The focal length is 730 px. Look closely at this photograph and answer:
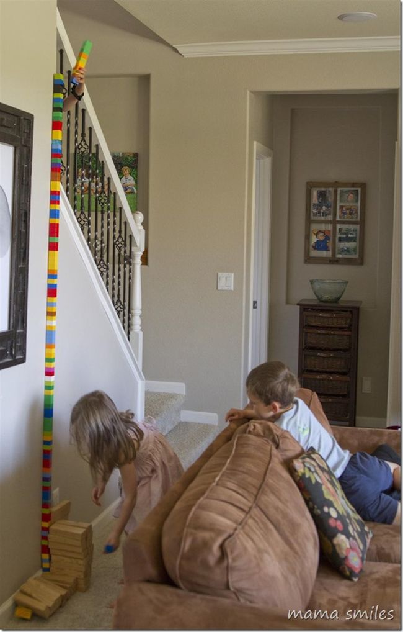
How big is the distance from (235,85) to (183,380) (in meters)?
2.15

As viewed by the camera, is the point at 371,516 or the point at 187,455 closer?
the point at 371,516

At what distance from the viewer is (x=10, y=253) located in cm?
264

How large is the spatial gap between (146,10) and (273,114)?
2.29 meters

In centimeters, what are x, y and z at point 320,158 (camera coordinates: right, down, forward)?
(105, -139, 642)

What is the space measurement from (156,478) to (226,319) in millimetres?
2479

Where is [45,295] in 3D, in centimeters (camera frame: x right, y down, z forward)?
(-64, -8, 297)

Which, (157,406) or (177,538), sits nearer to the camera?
(177,538)

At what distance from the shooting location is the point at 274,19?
174 inches

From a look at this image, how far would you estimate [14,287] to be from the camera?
2672 millimetres

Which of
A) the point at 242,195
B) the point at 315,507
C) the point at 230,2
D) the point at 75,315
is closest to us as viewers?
the point at 315,507

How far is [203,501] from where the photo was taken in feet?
5.77

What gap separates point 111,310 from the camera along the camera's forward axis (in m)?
3.69

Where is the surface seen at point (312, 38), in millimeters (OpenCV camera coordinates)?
(739, -1852, 4852)

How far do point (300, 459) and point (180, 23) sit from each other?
320 cm

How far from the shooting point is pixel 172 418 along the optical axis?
5008mm

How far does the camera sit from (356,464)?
2.90 meters

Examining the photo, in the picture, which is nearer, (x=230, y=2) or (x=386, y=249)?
(x=230, y=2)

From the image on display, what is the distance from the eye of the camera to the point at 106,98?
5.47 meters

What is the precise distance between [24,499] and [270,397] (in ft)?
3.45

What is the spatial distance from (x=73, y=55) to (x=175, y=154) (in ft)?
6.41

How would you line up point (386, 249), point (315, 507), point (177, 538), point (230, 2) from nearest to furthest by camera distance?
point (177, 538) < point (315, 507) < point (230, 2) < point (386, 249)

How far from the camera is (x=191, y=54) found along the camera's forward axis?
5.14 meters
